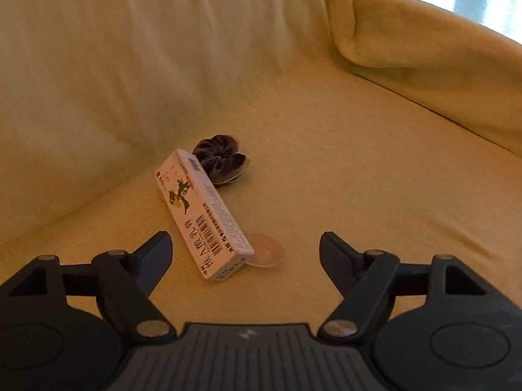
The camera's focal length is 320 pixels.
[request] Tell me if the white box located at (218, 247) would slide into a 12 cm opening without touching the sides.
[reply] Yep.
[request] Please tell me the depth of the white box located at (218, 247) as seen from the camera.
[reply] 25.2 cm.
